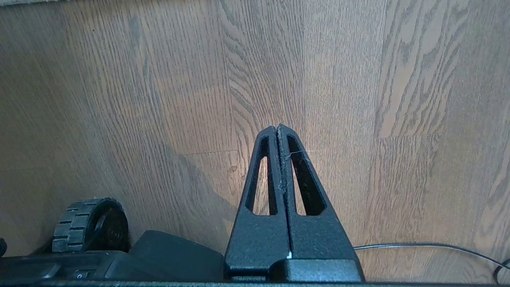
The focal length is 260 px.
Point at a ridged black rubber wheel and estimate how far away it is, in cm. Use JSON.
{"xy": [75, 229], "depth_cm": 41.7}
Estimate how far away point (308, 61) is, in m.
0.410
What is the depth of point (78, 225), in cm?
42.1
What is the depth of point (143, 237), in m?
0.489
